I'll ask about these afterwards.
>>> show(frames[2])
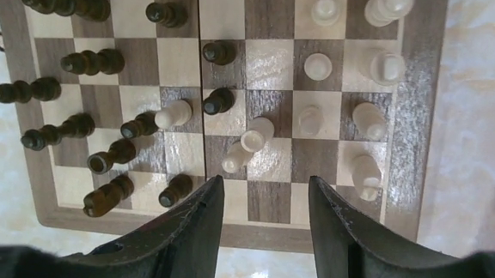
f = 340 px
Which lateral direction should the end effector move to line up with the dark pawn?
left
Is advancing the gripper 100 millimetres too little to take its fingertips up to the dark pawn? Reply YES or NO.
NO
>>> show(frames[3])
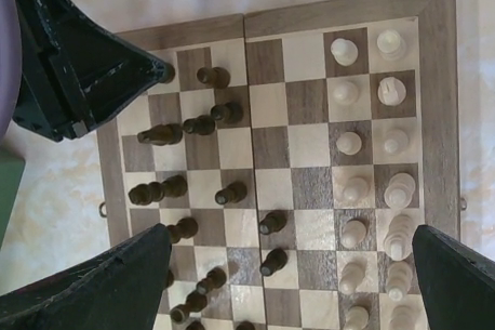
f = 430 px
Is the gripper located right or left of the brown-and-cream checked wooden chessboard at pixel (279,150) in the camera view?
right
